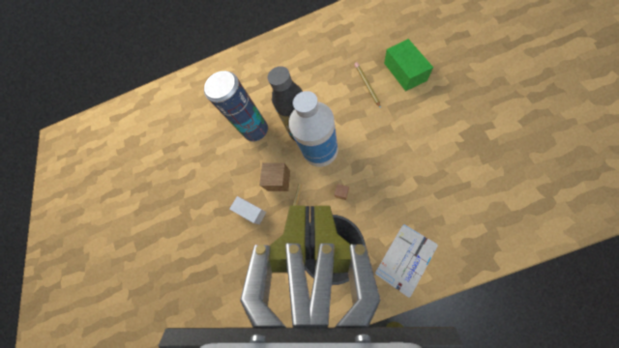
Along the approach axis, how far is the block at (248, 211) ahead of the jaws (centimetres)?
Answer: 16.5
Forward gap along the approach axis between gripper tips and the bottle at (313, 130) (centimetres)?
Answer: 18.0
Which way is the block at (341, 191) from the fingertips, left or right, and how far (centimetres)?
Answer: right: 5.1
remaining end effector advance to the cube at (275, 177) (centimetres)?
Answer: 19.6
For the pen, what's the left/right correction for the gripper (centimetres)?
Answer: right: 11.0
